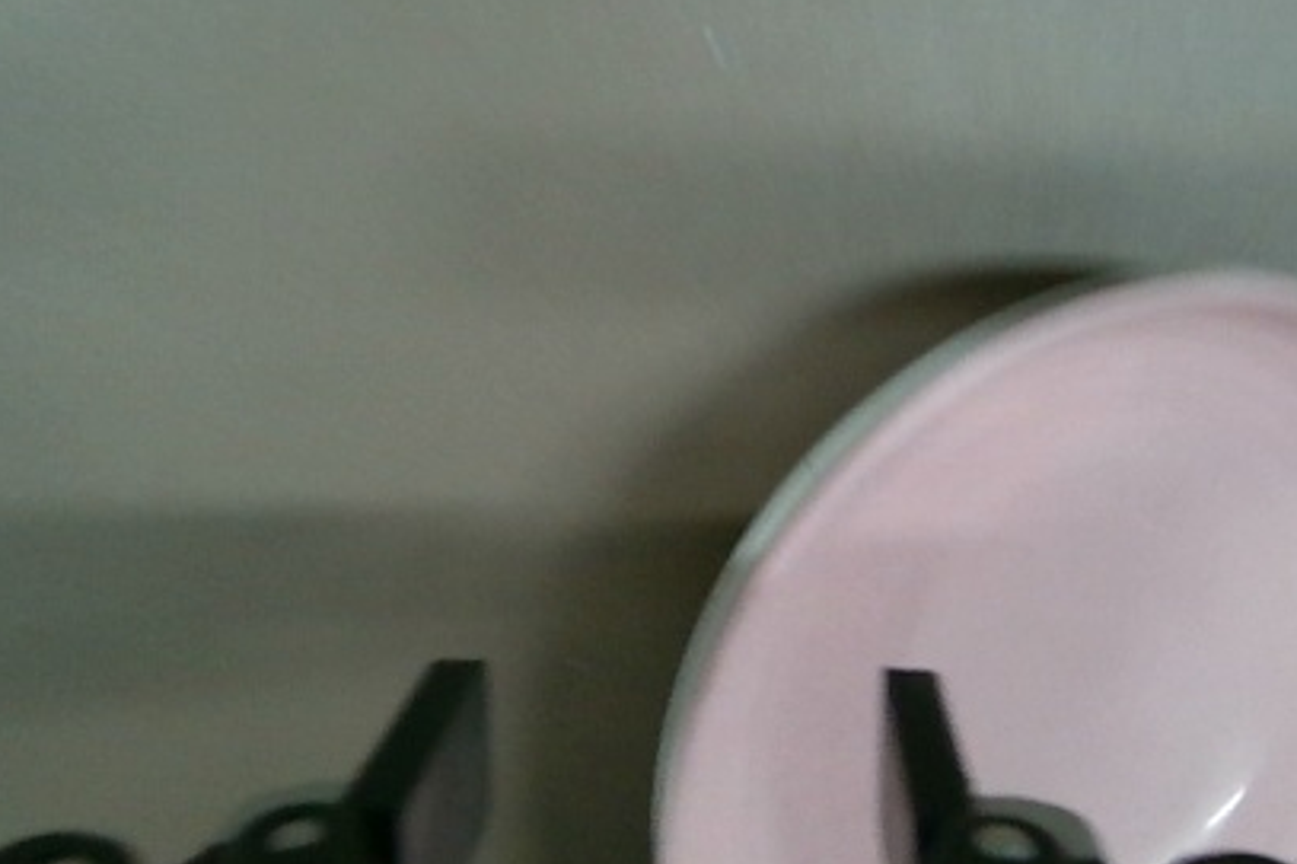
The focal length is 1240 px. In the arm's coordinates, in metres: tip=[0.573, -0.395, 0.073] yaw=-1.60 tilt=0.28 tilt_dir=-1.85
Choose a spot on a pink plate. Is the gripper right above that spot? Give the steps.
Pink plate: pixel (1199, 534)
Where the gripper would land: (601, 576)
Error right in the picture: about 0.119 m
Error up in the picture: about 0.001 m
Picture right, in the arm's axes = (cos(yaw), sin(yaw)) = (cos(-1.60), sin(-1.60)) = (-0.029, -1.000)
Picture up, in the arm's axes = (-sin(yaw), cos(yaw)) = (1.000, -0.029)
Move = error right * picture right + error up * picture up = 0.119 * (-0.029, -1.000) + 0.001 * (1.000, -0.029) = (-0.002, -0.119) m
Goal = tip + move = (0.573, -0.395) + (-0.002, -0.119) = (0.571, -0.514) m
Length of the move = sqrt((-0.002)^2 + (-0.119)^2) = 0.119 m
Lined up (within 0.02 m)? 0.119 >= 0.02, so no
